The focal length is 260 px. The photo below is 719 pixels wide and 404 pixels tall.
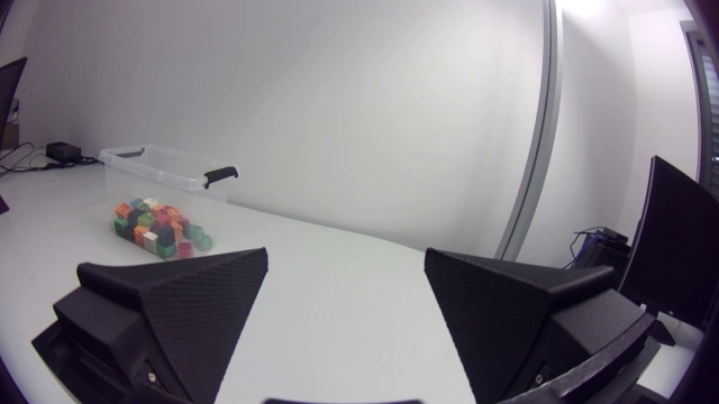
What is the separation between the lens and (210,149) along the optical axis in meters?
0.73

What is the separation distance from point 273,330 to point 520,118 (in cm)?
99.2

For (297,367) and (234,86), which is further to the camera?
(234,86)

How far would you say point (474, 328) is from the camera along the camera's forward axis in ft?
0.21

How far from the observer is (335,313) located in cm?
39.7

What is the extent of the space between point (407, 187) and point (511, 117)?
18.98 inches

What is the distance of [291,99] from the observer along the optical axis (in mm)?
719

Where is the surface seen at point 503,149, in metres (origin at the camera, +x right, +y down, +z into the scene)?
(0.557, -0.142, 0.795)

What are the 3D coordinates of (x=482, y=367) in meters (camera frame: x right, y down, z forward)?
(0.040, 0.053, 0.055)

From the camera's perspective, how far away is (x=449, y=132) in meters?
0.77

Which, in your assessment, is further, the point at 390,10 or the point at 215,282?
the point at 390,10

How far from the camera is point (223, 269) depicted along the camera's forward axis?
66mm

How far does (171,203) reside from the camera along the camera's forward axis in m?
0.34

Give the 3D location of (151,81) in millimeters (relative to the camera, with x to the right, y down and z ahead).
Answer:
(-717, -391, 656)

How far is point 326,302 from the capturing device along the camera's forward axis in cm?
42.3

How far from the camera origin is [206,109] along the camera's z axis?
2.308ft

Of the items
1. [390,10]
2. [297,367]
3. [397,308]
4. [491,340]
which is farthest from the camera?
[390,10]

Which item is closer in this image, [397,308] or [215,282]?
[215,282]

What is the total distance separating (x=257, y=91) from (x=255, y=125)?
0.10 meters

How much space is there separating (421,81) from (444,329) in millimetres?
685

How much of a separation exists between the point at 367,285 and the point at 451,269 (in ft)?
1.53

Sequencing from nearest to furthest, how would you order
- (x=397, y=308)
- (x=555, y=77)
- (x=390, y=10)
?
1. (x=397, y=308)
2. (x=555, y=77)
3. (x=390, y=10)

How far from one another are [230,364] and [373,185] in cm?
64.3
